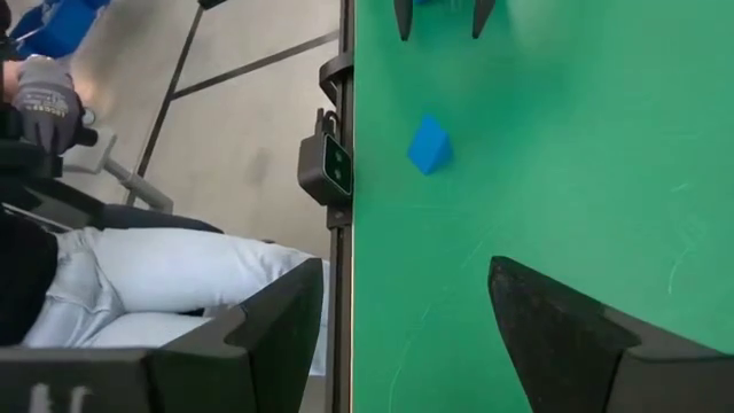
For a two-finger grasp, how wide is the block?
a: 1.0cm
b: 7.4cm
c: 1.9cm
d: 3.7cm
d: 3.7cm

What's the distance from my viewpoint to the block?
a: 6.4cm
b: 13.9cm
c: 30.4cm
c: 30.4cm

